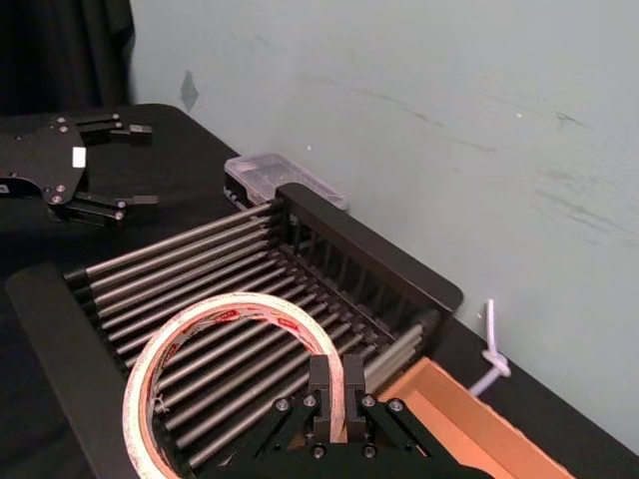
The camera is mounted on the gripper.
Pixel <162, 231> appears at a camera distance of 0.466 m.
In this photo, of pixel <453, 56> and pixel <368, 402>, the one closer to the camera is pixel <368, 402>.
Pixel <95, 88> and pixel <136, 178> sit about 0.439 m from each other.
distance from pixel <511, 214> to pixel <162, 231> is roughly 0.377 m
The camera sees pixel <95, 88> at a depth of 0.839 m.
